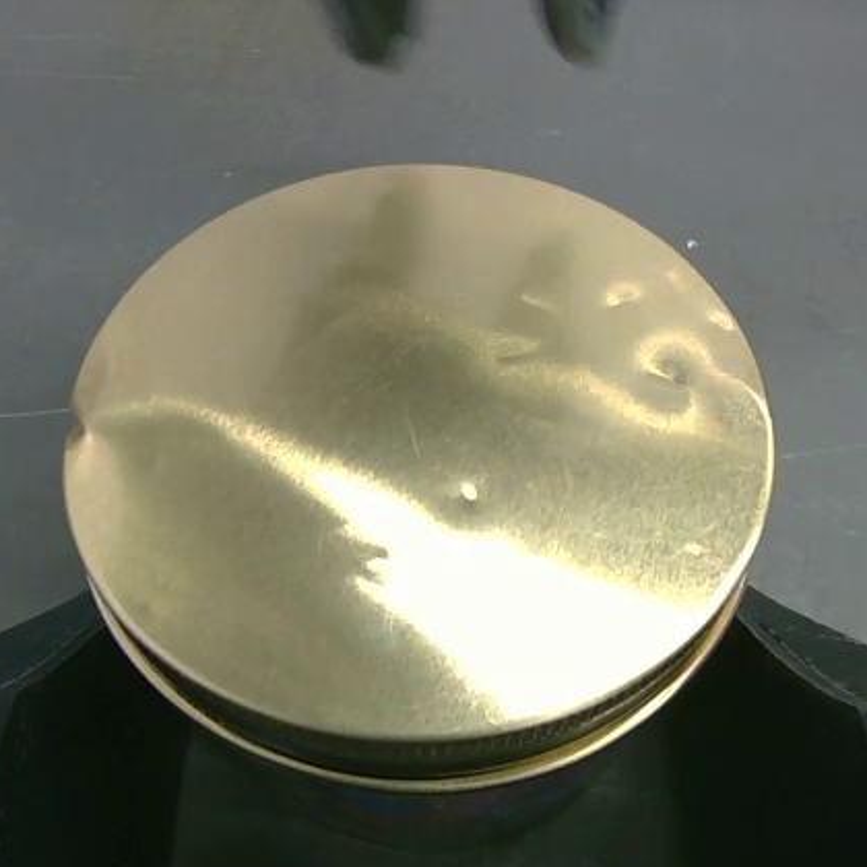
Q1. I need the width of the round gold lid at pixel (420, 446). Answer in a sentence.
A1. The breadth of the round gold lid at pixel (420, 446) is about 7.9 cm.

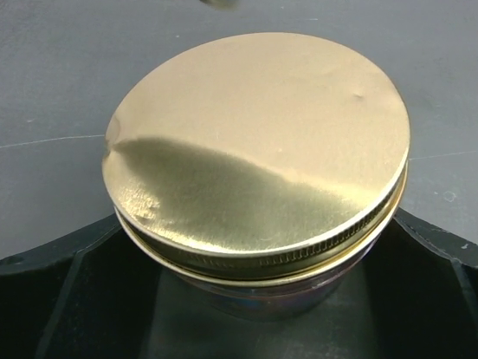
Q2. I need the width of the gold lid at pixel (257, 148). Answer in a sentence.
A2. The breadth of the gold lid at pixel (257, 148) is about 7.6 cm.

